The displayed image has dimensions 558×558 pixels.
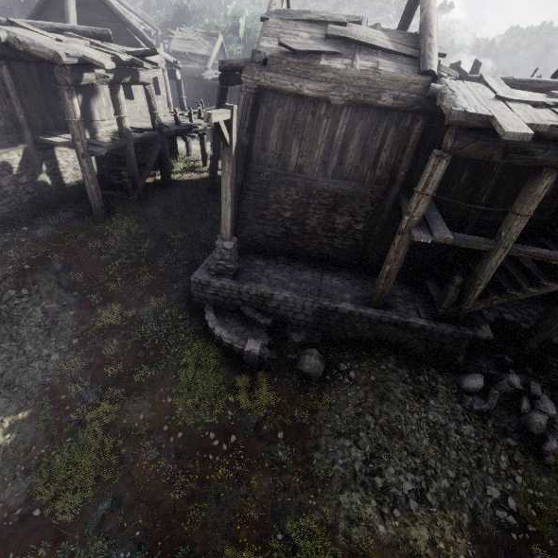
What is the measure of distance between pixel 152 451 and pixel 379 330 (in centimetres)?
664

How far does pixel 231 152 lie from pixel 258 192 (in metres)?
2.43

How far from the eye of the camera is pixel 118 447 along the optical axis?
6.80 meters

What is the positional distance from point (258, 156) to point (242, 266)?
3595mm

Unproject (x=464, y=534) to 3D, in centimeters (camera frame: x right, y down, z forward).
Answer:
(389, 537, 647)

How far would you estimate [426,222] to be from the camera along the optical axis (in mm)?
8041

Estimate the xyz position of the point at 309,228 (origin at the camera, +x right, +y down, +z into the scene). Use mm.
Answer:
(1054, -1761, 10543)

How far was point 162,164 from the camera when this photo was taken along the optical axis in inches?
571

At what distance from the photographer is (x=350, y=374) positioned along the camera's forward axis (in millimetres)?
8800

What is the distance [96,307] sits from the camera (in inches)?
375

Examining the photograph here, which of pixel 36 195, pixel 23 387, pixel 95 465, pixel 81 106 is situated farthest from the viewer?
pixel 81 106

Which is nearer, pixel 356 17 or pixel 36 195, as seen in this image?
pixel 356 17

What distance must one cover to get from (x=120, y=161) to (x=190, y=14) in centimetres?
4106

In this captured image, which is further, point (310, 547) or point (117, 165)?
point (117, 165)

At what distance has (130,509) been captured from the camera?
6.04 meters

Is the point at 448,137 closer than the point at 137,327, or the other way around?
the point at 448,137

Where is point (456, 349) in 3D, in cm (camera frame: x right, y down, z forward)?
(508, 202, 884)

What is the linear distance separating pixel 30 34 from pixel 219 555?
14.8 meters

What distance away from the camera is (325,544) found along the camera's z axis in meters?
5.96

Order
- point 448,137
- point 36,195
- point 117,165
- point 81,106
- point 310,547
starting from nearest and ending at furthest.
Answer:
point 310,547 < point 448,137 < point 36,195 < point 81,106 < point 117,165

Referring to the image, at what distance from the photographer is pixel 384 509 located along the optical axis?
6611mm

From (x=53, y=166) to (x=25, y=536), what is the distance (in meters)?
11.5

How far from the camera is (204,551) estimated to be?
5740mm
